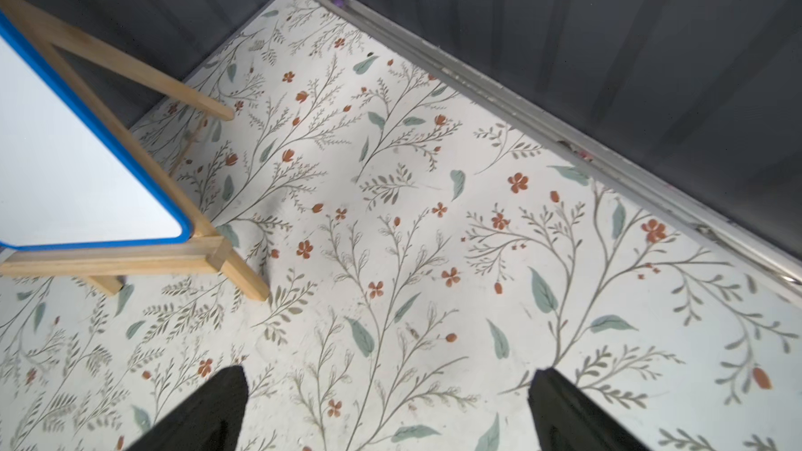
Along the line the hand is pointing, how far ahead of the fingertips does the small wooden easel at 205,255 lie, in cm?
Roughly 10.2 centimetres
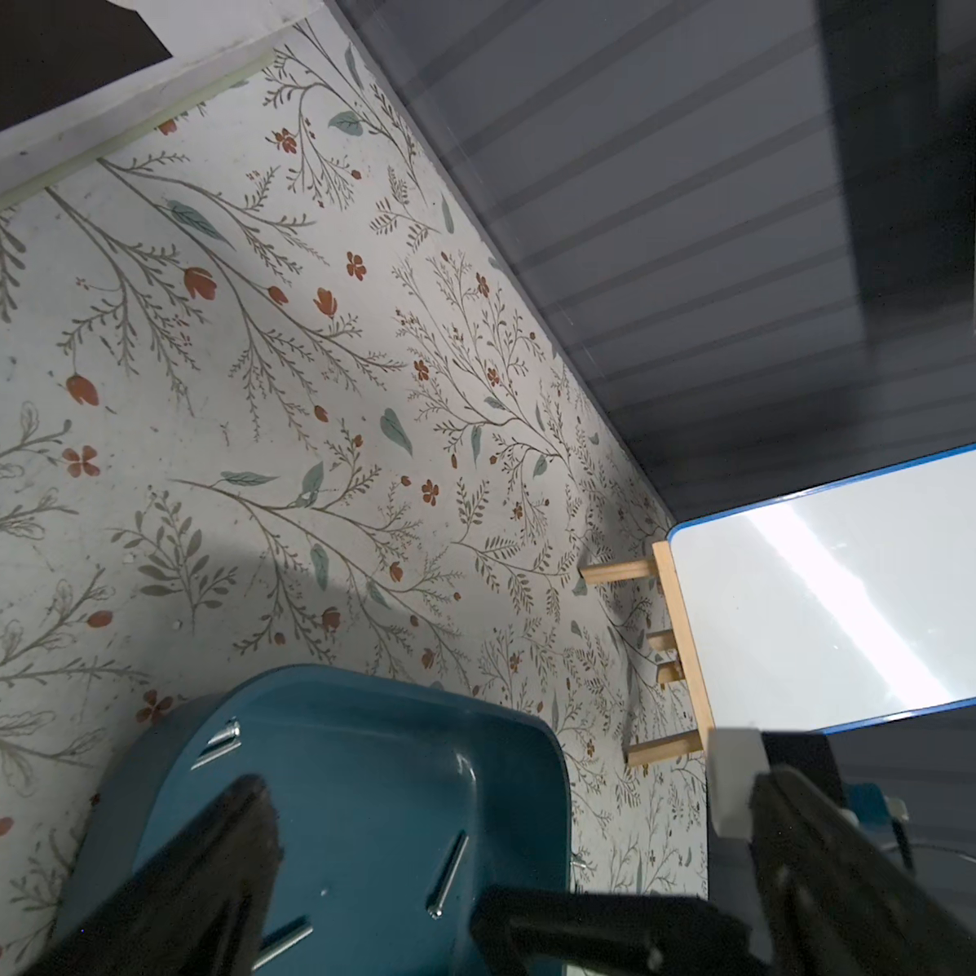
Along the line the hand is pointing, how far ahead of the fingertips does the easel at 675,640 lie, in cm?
Roughly 31.4 centimetres
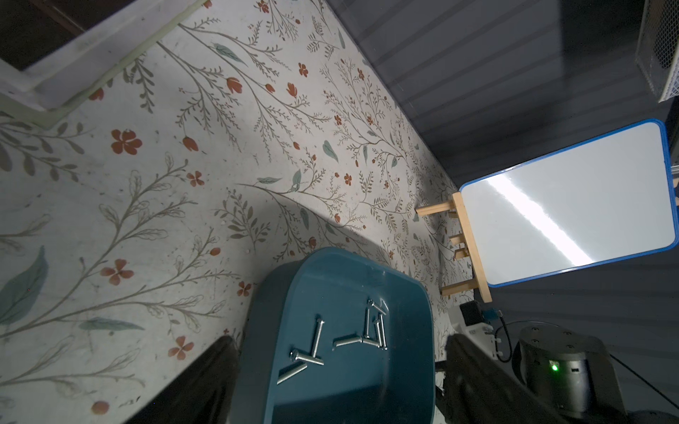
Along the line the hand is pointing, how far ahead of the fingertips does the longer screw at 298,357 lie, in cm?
Roughly 7.5 centimetres
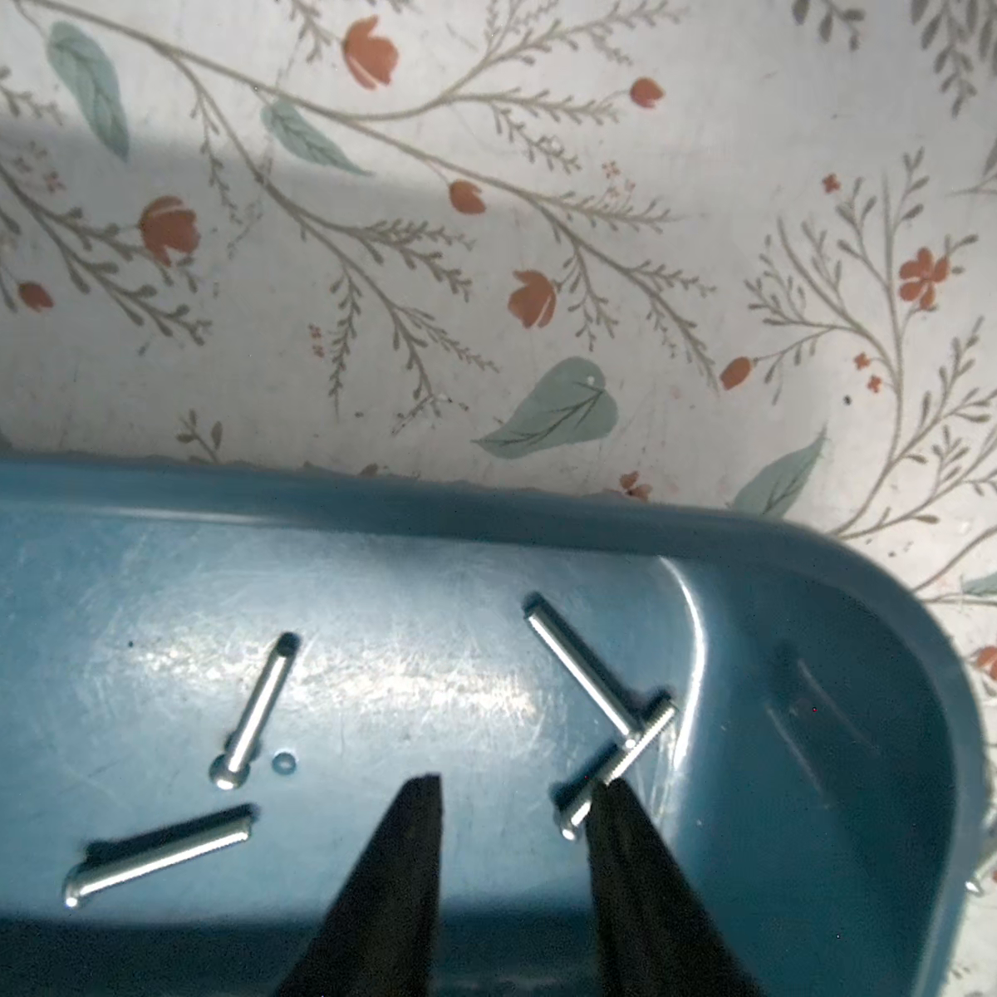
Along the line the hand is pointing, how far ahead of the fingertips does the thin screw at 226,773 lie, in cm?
Roughly 3.1 centimetres
